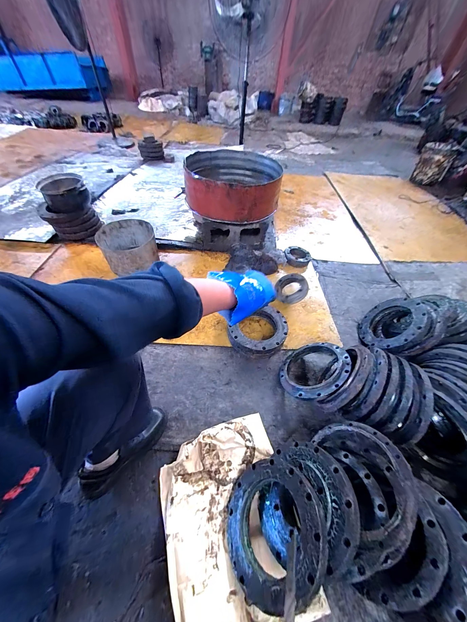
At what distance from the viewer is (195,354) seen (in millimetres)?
841

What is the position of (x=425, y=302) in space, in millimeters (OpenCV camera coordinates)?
(720, -31, 819)

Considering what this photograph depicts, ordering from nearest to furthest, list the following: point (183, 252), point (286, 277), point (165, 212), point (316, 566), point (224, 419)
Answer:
1. point (316, 566)
2. point (224, 419)
3. point (286, 277)
4. point (183, 252)
5. point (165, 212)

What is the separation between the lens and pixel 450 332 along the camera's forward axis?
30.01 inches

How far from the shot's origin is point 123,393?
0.384 m

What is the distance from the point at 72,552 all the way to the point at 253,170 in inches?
62.53

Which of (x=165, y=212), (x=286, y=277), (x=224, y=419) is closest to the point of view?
(x=224, y=419)

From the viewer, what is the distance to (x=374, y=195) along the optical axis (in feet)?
5.404

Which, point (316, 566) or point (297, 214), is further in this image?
point (297, 214)

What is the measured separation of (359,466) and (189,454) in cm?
43.5

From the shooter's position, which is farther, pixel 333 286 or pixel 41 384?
pixel 333 286

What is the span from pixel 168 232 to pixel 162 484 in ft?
3.764

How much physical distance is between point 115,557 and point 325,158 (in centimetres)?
275.7

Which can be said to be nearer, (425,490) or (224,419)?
(425,490)

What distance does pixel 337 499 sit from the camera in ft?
1.533

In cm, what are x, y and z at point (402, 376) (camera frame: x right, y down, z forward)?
(45.8, 17.7, 59.4)

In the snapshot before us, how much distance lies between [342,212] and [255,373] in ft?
4.257

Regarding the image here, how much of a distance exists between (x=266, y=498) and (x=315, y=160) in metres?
2.509

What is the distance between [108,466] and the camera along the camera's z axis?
53.9 centimetres

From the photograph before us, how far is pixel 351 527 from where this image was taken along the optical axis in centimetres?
43.2

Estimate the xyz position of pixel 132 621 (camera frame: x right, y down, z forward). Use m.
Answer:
(-0.205, 0.633, 0.446)

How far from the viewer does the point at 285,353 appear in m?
0.855

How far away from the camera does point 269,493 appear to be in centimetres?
56.1
